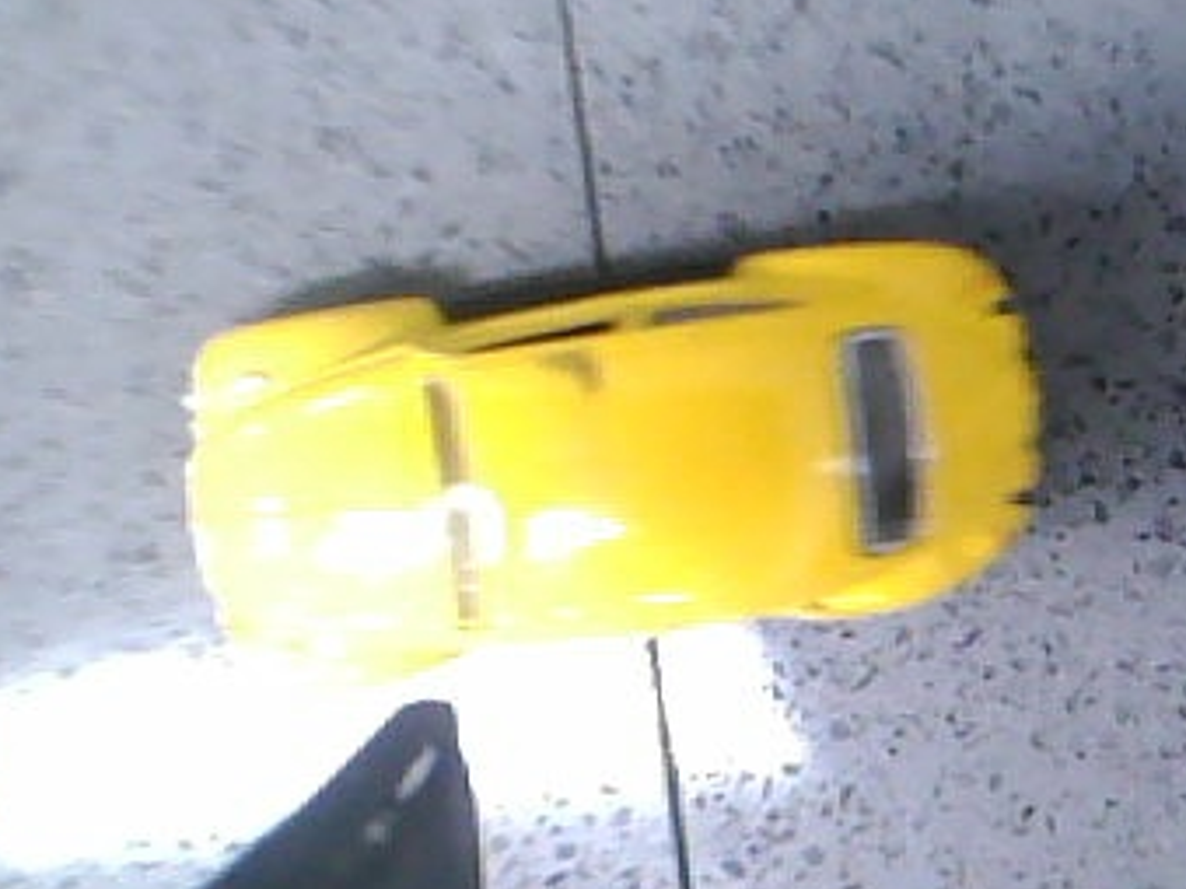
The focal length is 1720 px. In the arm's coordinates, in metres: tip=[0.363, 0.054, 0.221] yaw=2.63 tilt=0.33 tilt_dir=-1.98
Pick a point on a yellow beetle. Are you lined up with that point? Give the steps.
Yellow beetle: at (799, 432)
Where the gripper would land: (902, 585)
Error right in the image ≈ -0.012 m
Error up in the image ≈ 0.019 m
Image right, in the arm's axes = (cos(yaw), sin(yaw)) = (cos(2.63), sin(2.63)) = (-0.872, 0.490)
Image up, in the arm's axes = (-sin(yaw), cos(yaw)) = (-0.490, -0.872)
Move = error right × image right + error up × image up = -0.012 × (-0.872, 0.490) + 0.019 × (-0.490, -0.872) = (0.001, -0.022) m
Goal = tip + move = (0.363, 0.054) + (0.001, -0.022) = (0.364, 0.032) m
Length of the move = √(0.001² + (-0.022)²) = 0.022 m
Lined up (within 0.02 m)? 0.022 ≥ 0.02, so no
